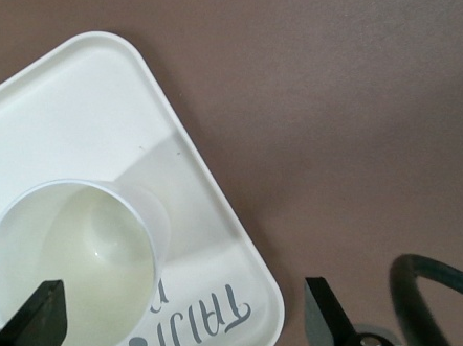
Prompt: Bucketing x into two bins where bin 0 is the right half, which does the cup at (95,235) fall in, column 0 or column 1?
Response: Column 1.

Prompt: Would you agree or disagree with calling it a mistake to say the cup at (95,235) is left of the gripper from the camera's view?
Response: Disagree.

Prompt: Would the NumPy slice img[:, img.shape[1] // 2:] include the part of the cream bear-printed tray at (86,114)?
Response: No.

